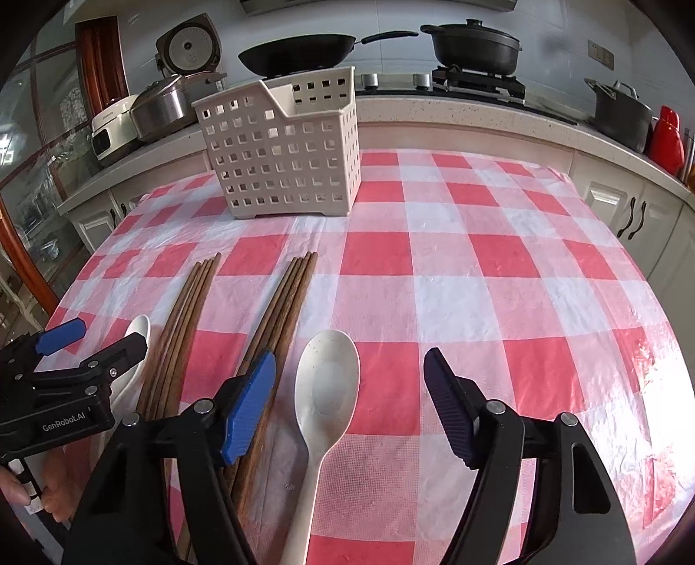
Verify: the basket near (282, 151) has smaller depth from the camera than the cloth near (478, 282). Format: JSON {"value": false}
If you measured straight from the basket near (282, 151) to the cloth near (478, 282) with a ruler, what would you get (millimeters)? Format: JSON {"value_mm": 200}
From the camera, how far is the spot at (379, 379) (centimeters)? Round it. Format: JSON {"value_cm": 14}
